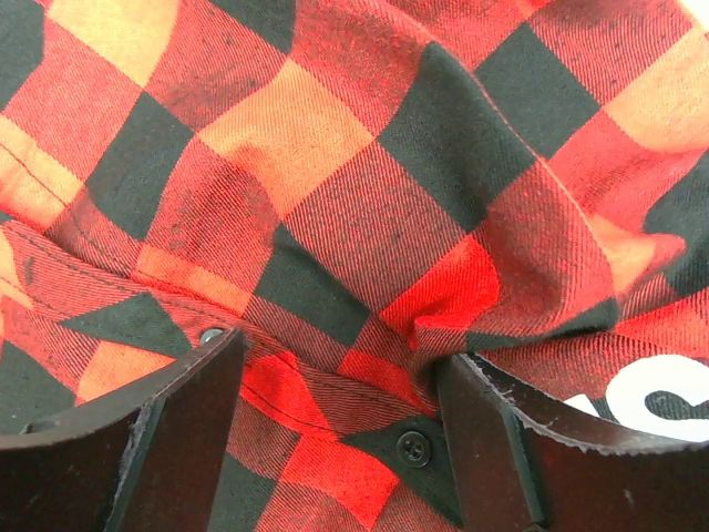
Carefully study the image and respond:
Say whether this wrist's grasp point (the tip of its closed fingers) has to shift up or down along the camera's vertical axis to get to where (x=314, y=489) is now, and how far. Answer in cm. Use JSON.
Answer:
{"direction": "down", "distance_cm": 5.0}

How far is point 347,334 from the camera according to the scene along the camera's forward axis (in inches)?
5.54

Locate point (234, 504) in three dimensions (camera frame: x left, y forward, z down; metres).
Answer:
(0.043, 0.144, 0.079)

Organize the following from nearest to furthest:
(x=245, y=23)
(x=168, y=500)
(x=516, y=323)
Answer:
(x=168, y=500) < (x=516, y=323) < (x=245, y=23)

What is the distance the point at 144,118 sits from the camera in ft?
0.476

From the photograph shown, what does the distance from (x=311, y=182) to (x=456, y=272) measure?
0.052 m

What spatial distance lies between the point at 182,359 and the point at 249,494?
0.207 ft

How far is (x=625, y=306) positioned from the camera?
12.1 cm

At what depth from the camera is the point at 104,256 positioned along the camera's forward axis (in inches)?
5.63

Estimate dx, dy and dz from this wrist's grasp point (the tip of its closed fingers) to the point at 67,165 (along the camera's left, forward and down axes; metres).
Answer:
(0.094, 0.000, -0.061)

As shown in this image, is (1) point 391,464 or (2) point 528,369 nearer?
(2) point 528,369

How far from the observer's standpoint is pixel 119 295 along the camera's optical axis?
14.4 centimetres

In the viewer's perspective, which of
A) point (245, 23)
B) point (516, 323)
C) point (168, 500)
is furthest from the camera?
point (245, 23)

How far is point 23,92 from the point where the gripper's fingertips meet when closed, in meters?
0.139

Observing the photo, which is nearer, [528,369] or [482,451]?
[482,451]

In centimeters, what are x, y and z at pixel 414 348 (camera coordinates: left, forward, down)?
(-1.7, 13.6, 2.5)

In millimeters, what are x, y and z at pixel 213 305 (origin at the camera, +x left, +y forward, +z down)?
(50, 144, 12)

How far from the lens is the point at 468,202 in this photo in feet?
0.418

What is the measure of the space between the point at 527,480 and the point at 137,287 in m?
0.129

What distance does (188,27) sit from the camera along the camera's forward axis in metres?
0.143

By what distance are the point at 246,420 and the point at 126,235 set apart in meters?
0.074

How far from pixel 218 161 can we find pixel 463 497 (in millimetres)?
120

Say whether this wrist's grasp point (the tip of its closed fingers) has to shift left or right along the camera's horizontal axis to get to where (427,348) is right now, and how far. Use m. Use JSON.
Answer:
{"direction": "right", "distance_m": 0.027}

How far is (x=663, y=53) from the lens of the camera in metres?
0.123

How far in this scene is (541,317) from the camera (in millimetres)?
116

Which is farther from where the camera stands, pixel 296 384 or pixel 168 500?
pixel 296 384

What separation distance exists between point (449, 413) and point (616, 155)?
0.091m
